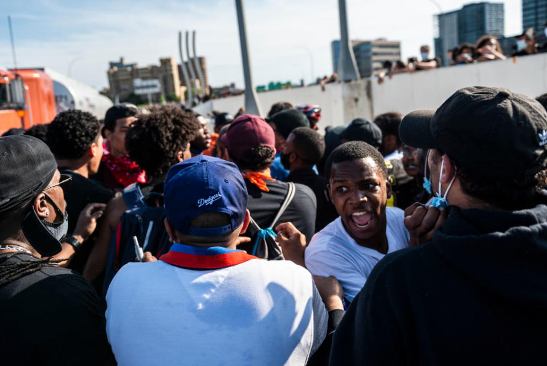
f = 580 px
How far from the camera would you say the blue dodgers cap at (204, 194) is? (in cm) Approx. 121.4 centimeters.
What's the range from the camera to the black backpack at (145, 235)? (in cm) Approx. 156.7 centimeters.
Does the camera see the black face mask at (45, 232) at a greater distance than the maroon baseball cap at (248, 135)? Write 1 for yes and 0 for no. 0
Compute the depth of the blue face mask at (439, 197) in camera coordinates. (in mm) Approx. 1207 millimeters.
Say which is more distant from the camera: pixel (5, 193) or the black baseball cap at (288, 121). The black baseball cap at (288, 121).
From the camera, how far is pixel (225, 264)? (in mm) Approx. 1188 millimeters.
